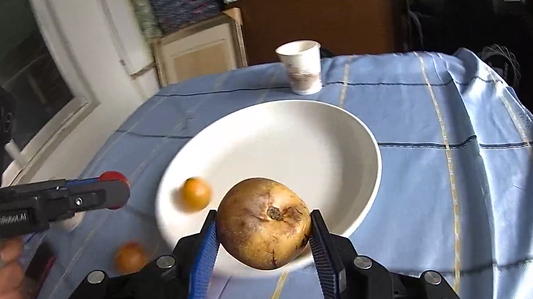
the plate at <311, 146> is the destination; in depth from the camera, the brown fruit at <262, 221> goes farther
The plate at <311, 146> is the target; the vertical direction the tan round fruit at <194, 191> needs to travel in the image is up.
The way the plate at <311, 146> must go, vertically in the frame, to land at the brown fruit at <262, 221> is down.
Pushing the tan round fruit at <194, 191> to the brown fruit at <262, 221> moves it, in depth from the camera, closer
from the camera's view, the tan round fruit at <194, 191> is, relative to the plate at <311, 146>, on the left.
